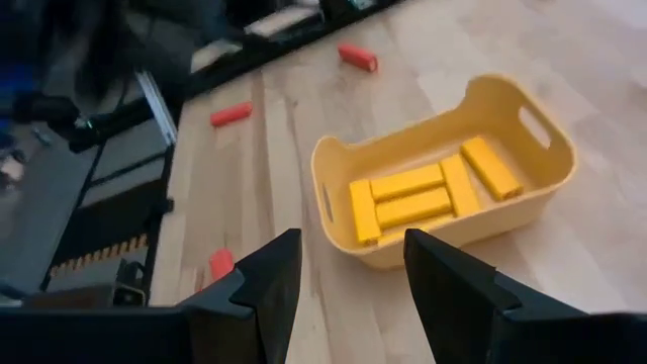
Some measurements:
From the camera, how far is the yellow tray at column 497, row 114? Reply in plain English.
Its depth is about 12.7 inches.
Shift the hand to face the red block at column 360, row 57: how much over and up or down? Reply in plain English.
Move 1.7 inches to the right and 2.4 inches up to align with the red block at column 360, row 57.
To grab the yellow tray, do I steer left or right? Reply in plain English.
Confirmed: right.
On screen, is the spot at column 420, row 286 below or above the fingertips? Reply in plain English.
The spot at column 420, row 286 appears below the fingertips in the image.
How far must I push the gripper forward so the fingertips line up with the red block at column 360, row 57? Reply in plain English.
Close to 17.2 inches.
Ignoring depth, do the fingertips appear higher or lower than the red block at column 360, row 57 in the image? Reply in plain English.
The fingertips are lower in the image.
